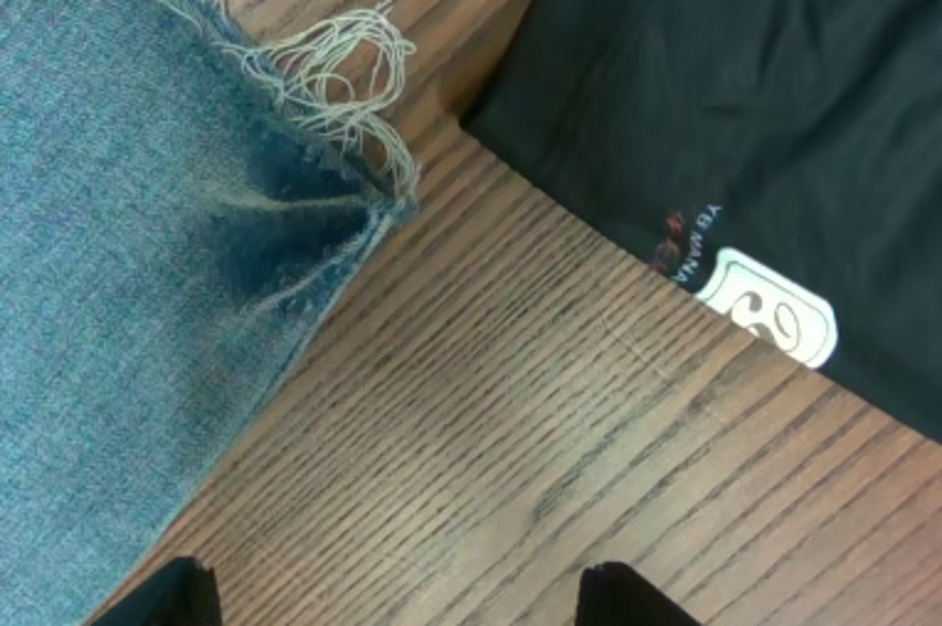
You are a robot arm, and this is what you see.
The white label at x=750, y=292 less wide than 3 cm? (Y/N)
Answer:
Y.
